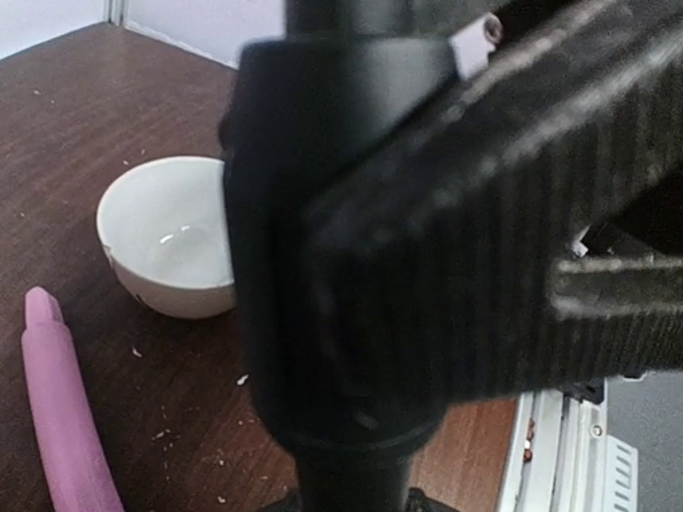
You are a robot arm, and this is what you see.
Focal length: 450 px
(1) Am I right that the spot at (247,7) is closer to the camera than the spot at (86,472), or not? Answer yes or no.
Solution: no
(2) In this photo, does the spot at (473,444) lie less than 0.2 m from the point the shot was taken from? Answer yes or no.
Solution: no
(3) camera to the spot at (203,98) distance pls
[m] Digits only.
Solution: 0.48
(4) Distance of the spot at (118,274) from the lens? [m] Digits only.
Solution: 0.23
